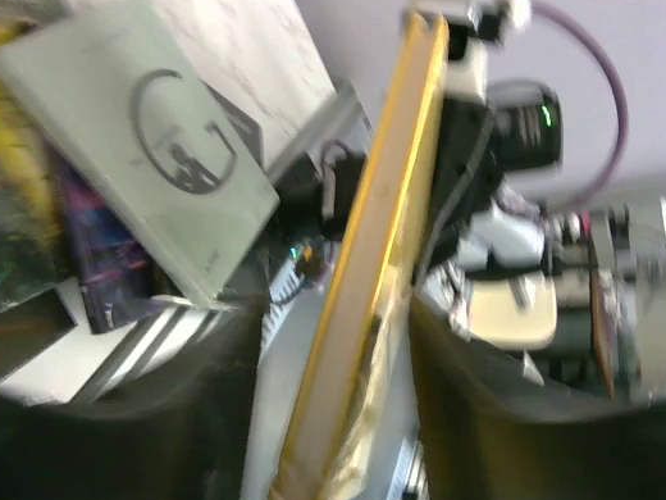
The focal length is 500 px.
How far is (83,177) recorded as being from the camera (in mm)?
348

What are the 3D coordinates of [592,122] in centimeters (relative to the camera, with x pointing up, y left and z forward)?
(18.6, -37.9, 71.8)

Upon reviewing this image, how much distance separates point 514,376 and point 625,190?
0.811 metres

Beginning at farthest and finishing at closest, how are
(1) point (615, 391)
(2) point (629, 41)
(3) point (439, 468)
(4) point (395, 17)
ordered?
(1) point (615, 391) → (4) point (395, 17) → (2) point (629, 41) → (3) point (439, 468)

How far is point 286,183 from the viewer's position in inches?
23.42

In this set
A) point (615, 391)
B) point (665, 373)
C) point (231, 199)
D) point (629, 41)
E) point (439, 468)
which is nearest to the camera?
point (439, 468)

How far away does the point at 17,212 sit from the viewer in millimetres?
318

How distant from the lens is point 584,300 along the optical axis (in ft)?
10.159

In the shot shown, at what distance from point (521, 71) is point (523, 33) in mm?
54

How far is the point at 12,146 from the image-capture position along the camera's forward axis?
0.322 meters

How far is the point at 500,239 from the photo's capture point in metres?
0.489

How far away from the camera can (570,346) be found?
3.306 m

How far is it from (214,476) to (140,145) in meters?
0.318

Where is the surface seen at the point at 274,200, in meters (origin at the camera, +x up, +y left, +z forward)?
(0.049, 0.057, 0.492)

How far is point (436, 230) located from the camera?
280mm

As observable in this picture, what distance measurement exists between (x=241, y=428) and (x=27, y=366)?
0.303 metres

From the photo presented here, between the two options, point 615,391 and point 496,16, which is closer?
point 496,16

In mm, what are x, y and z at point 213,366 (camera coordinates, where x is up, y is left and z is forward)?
(-21, 22, 93)

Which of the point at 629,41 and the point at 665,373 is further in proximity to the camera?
the point at 665,373

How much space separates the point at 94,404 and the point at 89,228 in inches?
12.18

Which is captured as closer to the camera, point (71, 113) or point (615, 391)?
point (71, 113)

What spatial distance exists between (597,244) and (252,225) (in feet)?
2.446

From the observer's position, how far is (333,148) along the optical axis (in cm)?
72.8
